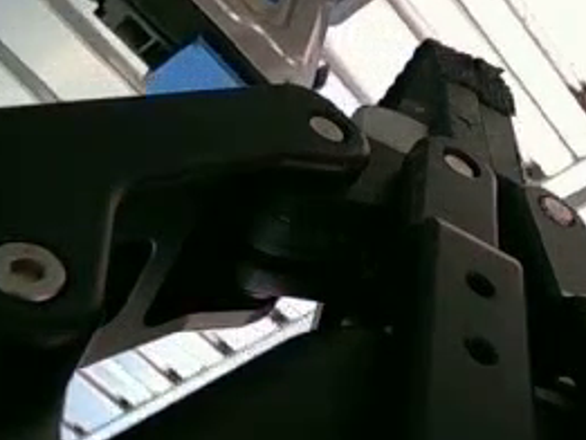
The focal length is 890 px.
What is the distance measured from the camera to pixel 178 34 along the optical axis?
8.58 inches

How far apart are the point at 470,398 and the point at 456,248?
0.077 ft

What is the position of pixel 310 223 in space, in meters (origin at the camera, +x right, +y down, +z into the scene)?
(0.002, 0.000, 0.112)

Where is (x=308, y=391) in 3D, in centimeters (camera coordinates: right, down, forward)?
(0.2, 1.6, 8.5)

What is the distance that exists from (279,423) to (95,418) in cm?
49.6

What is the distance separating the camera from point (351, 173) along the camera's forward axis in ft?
0.376

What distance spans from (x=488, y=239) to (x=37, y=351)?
58 millimetres

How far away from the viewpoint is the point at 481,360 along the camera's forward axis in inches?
3.47

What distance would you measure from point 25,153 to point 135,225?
0.014m

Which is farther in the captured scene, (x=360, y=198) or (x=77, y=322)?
(x=360, y=198)

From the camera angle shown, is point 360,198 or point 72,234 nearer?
point 72,234

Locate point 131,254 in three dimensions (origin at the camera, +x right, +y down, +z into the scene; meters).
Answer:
(-0.017, 0.004, 0.101)

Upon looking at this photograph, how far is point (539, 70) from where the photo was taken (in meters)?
0.377

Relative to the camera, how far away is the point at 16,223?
8.2cm

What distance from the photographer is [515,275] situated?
0.101m

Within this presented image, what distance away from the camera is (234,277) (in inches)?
4.44

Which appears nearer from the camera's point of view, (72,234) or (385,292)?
(72,234)

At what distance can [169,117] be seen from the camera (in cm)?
10.4

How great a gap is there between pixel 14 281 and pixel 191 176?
0.088 feet

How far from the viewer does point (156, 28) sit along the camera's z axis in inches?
8.57
